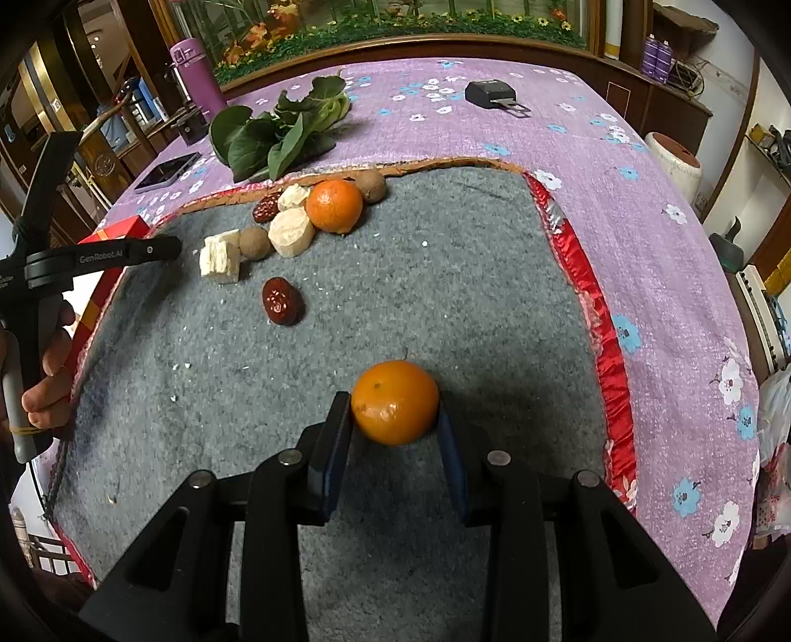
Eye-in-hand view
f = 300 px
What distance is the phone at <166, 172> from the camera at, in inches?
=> 13.5 in
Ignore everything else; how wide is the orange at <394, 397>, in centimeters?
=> 3.2 cm
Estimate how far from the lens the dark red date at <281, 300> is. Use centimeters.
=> 14.8 cm
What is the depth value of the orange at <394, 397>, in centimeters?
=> 10.2 cm
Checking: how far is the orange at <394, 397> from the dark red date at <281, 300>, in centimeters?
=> 8.3 cm
